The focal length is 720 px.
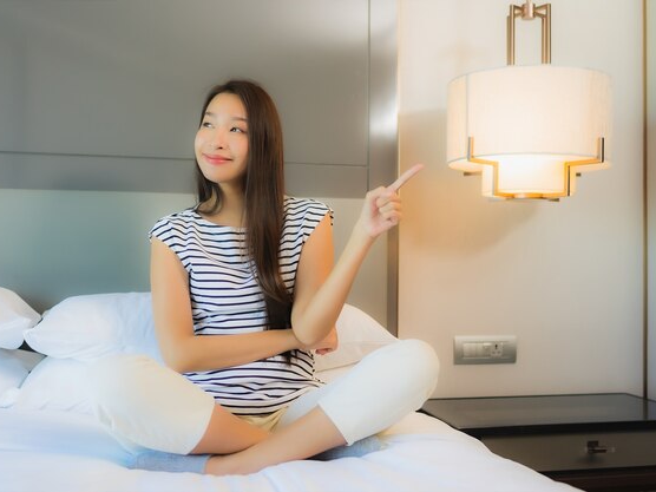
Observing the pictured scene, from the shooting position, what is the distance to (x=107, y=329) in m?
1.68

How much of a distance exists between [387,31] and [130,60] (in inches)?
29.5

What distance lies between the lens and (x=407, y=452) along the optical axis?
1.14 metres

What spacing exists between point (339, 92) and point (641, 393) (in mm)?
1393

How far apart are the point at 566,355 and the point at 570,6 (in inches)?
44.1

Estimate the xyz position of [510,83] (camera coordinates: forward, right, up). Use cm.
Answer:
(179, 46, 41)

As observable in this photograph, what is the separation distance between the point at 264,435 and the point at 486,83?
1.06 metres

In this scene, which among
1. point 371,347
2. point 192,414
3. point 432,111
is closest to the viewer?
point 192,414

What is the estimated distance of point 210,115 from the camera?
5.31 ft

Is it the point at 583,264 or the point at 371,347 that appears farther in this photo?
the point at 583,264

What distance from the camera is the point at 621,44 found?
2338 millimetres

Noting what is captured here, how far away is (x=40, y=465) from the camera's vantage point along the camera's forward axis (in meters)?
1.06

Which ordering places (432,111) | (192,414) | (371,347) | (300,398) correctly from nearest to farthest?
(192,414)
(300,398)
(371,347)
(432,111)

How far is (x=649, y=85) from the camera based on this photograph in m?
2.32

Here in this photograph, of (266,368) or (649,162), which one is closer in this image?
(266,368)

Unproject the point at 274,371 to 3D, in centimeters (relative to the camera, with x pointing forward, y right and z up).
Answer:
(146, -11, -25)

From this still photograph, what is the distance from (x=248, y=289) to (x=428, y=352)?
467mm

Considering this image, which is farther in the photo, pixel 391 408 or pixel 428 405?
pixel 428 405

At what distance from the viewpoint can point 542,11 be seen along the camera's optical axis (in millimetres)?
2234

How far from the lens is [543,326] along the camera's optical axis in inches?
89.9

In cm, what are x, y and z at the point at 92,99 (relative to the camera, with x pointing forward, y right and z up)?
(197, -64, 40)

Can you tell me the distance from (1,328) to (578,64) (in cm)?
185

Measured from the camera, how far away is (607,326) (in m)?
2.34
